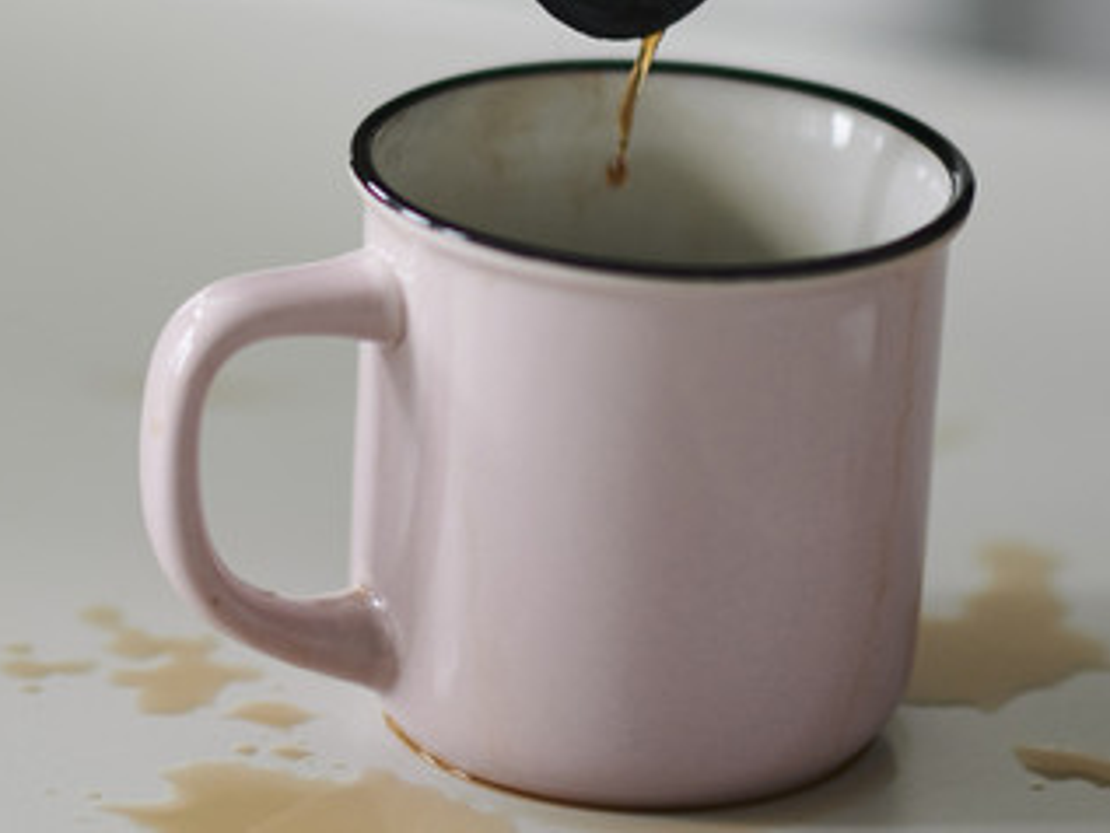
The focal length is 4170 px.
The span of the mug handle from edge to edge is 4 cm.
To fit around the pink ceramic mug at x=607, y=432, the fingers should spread 10 cm.
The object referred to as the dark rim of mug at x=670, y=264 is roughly 9 cm long.
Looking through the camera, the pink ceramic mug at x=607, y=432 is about 56 cm away.
